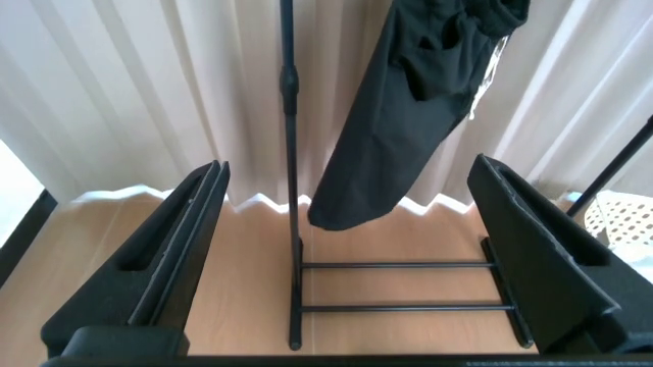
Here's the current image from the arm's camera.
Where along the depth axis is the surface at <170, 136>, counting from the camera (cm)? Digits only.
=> 120
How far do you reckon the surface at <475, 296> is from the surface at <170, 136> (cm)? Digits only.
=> 124
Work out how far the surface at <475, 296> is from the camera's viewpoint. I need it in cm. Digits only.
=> 118
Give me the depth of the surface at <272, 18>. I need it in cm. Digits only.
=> 87
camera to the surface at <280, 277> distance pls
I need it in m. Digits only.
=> 1.21
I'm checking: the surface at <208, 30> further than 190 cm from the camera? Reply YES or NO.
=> NO
